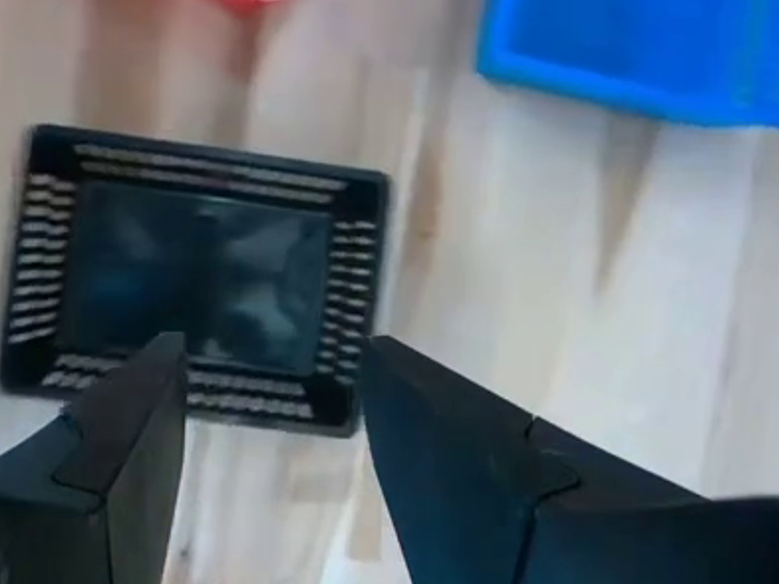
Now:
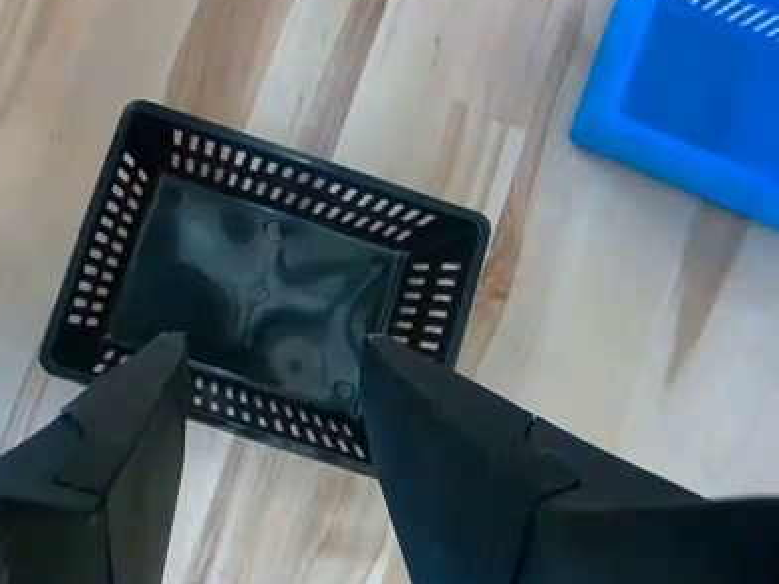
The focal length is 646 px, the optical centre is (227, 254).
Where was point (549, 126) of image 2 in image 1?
[455, 56]
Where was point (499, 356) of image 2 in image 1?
[436, 296]
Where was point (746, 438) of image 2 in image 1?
[678, 327]
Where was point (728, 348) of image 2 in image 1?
[653, 247]
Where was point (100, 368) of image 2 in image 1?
[52, 378]
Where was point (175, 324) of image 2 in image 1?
[124, 319]
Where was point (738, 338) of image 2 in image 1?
[662, 236]
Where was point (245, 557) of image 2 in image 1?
[227, 515]
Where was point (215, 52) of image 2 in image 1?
[115, 49]
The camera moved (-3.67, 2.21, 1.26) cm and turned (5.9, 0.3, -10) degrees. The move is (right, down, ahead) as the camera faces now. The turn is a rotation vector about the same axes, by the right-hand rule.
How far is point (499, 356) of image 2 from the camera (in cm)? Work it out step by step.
In image 1: (436, 296)
Lens distortion: small
Without the rotation = (436, 296) rotated by (-5.9, -0.3, 10) degrees = (419, 399)
Parallax in x = 419 − 499 = -80 px
Pixels from centre = 419 − 227 = 192 px
Depth = (focal length × move right − pixels from centre × move ahead) / parallax = (646 × (-3.67) − 192 × 1.26) / (-80) = (-2370.82 − 241.92) / (-80) = -2612.74 / (-80) = 32.7 cm
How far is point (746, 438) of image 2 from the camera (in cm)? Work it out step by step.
In image 1: (678, 327)
Lens distortion: too large to triangulate
Depth ≈ 32.3 cm
